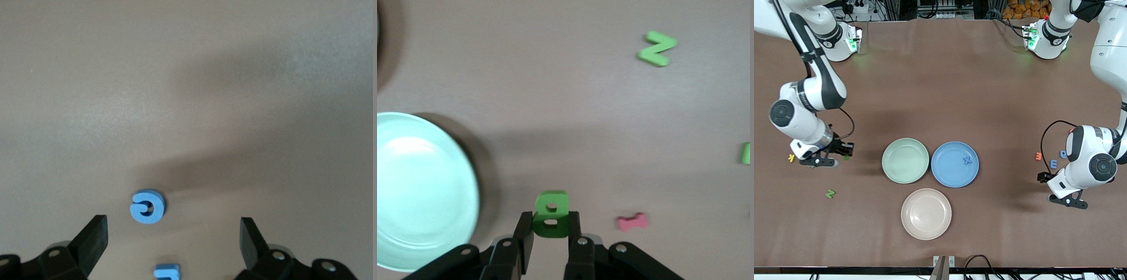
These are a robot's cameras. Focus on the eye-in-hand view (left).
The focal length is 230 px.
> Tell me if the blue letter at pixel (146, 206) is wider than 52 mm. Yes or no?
no
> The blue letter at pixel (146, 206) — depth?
About 21 cm from the camera.
